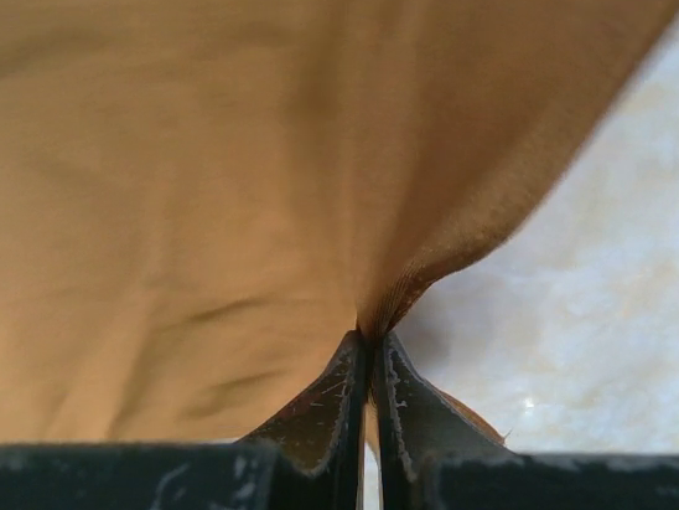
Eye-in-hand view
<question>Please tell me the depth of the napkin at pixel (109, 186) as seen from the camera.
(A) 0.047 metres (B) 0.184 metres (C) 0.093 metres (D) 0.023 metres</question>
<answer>B</answer>
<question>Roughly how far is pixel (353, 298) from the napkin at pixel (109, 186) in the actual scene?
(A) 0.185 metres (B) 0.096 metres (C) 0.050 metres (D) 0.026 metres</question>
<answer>B</answer>
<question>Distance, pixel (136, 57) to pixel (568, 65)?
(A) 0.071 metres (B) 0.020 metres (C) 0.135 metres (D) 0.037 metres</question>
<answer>C</answer>
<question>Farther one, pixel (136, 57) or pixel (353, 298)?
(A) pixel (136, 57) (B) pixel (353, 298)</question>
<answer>B</answer>
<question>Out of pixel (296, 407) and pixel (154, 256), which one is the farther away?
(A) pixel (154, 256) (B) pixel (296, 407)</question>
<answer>A</answer>
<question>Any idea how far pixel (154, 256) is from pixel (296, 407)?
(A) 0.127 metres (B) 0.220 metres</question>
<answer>A</answer>
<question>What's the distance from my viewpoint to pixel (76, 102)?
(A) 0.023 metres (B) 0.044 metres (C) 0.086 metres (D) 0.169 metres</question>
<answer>D</answer>
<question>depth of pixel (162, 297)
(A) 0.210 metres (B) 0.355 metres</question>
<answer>A</answer>
